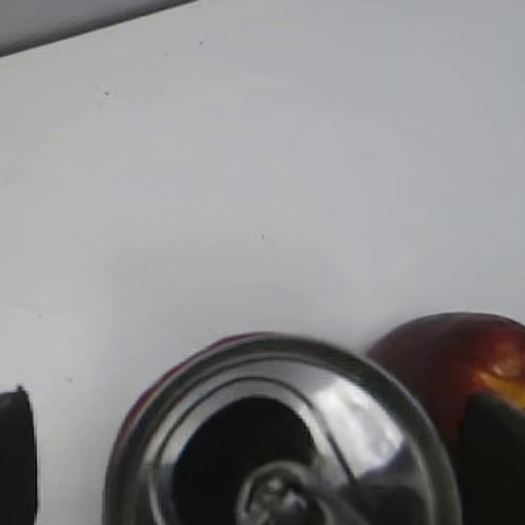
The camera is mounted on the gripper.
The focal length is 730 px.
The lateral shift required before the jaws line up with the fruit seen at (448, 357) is six centimetres right.
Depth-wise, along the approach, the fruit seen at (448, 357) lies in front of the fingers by eight centimetres.
